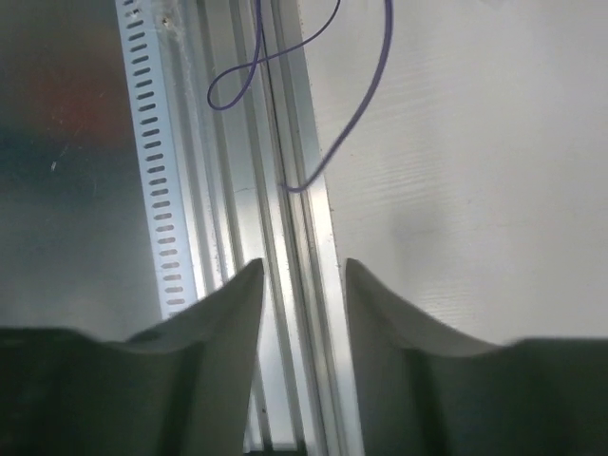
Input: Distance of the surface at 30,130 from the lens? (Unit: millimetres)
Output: 363 millimetres
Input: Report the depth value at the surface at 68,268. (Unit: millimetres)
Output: 355 millimetres
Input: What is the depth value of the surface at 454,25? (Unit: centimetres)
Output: 26.6 centimetres
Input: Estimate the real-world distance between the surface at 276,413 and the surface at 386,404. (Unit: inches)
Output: 10.4 inches
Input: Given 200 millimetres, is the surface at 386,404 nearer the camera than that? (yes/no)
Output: yes
